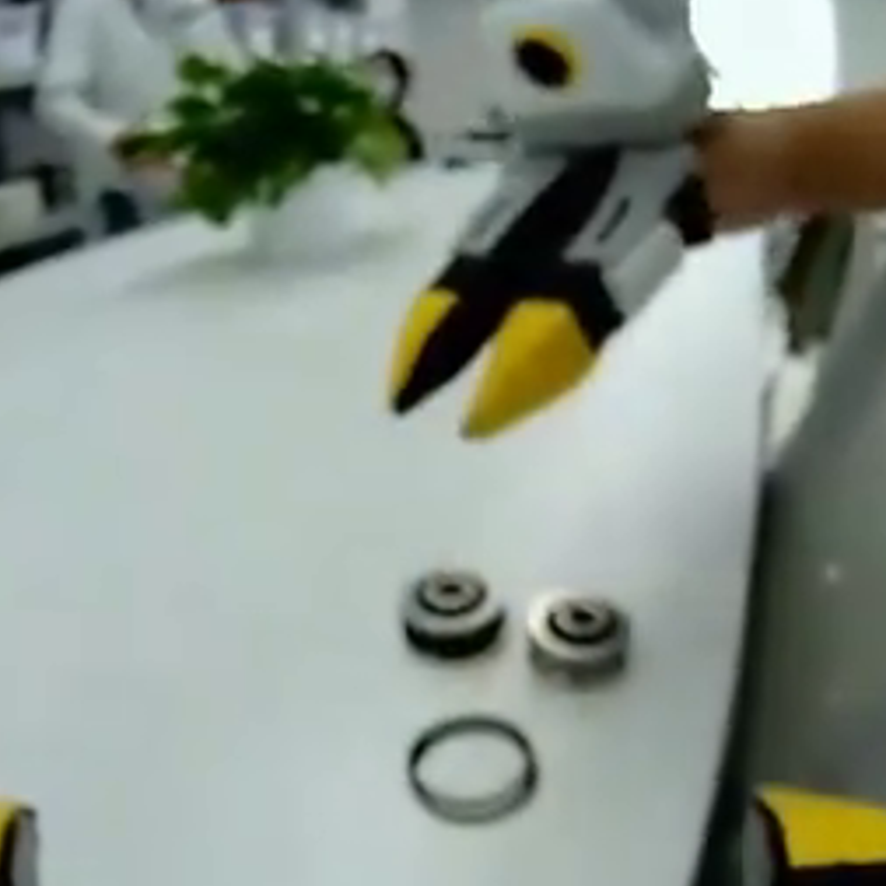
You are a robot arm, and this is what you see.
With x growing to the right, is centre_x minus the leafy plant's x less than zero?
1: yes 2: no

2

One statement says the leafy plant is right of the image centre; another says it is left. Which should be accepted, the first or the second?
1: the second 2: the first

1

